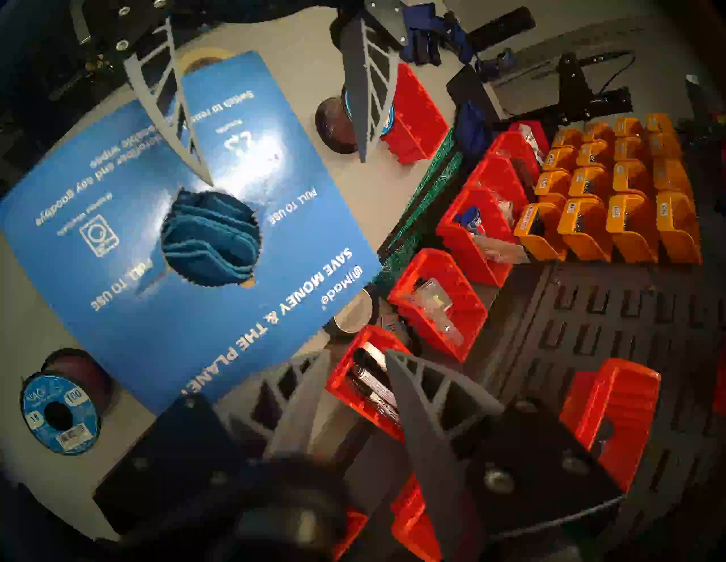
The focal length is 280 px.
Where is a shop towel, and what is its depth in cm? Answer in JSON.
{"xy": [213, 240], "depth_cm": 16.7}
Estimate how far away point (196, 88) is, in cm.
13.9
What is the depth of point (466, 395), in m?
0.084
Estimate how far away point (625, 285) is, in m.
0.353
